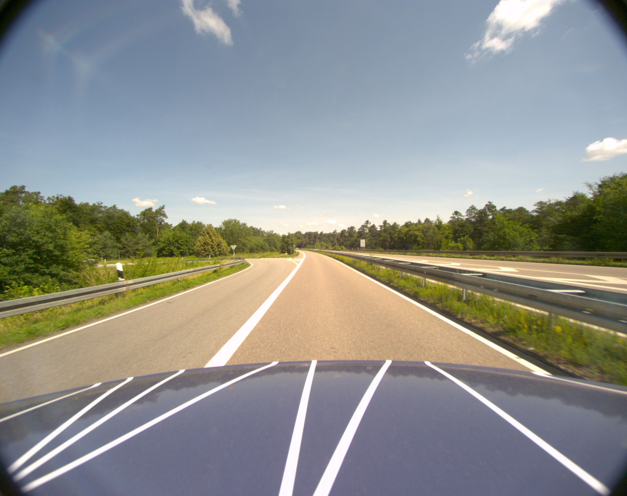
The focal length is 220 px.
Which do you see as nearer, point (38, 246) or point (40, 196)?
point (38, 246)

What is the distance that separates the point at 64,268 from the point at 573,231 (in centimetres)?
4023

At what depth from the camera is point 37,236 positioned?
17233 millimetres

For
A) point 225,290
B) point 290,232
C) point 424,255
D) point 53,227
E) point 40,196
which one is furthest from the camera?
point 40,196

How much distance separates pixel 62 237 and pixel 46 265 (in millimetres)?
2610

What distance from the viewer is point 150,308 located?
269 inches

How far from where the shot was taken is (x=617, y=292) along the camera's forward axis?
6434 millimetres

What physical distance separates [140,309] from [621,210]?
24.9 m

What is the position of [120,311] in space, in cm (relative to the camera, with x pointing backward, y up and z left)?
(-632, -173, 558)

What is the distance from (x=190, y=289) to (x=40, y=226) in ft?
58.4

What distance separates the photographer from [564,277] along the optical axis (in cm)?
923

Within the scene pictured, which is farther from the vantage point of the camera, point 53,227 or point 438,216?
point 438,216

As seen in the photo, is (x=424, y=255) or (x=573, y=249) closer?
(x=573, y=249)

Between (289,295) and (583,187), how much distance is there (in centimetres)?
2303

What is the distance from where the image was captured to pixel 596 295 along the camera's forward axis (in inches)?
247

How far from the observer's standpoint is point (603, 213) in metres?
15.4

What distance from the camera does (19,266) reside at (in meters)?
15.8

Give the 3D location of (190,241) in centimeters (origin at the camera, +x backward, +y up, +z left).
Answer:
(-7746, 324, 4366)

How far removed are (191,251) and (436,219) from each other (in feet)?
248

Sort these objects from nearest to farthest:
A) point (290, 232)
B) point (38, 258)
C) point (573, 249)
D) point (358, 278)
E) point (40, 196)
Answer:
point (358, 278) < point (573, 249) < point (38, 258) < point (290, 232) < point (40, 196)

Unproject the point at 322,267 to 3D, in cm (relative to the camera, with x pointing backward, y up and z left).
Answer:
(-1853, -141, -69)

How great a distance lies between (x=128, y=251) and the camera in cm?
7011

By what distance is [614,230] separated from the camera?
14.6m
